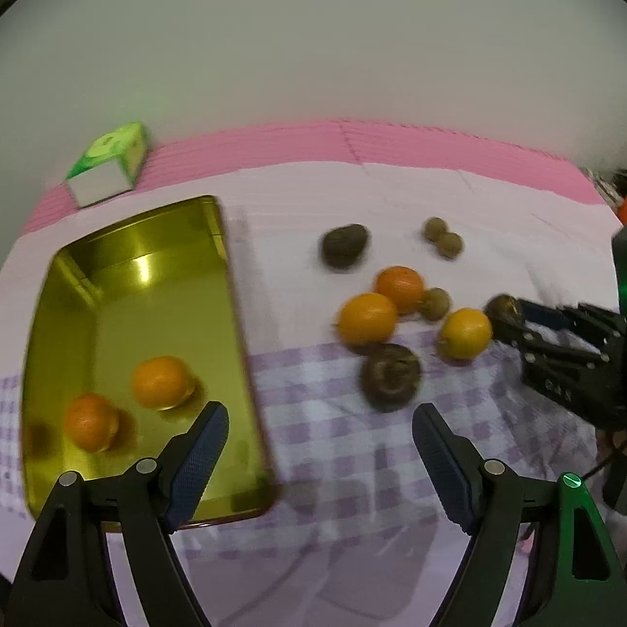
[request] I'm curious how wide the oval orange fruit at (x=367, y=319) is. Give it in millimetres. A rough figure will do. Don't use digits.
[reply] forty-one millimetres
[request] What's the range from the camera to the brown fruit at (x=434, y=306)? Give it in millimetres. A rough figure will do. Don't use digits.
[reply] two hundred ten millimetres
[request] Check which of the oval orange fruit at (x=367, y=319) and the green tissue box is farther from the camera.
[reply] the green tissue box
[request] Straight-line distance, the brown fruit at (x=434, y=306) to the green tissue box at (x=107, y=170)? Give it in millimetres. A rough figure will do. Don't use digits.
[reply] four hundred eleven millimetres
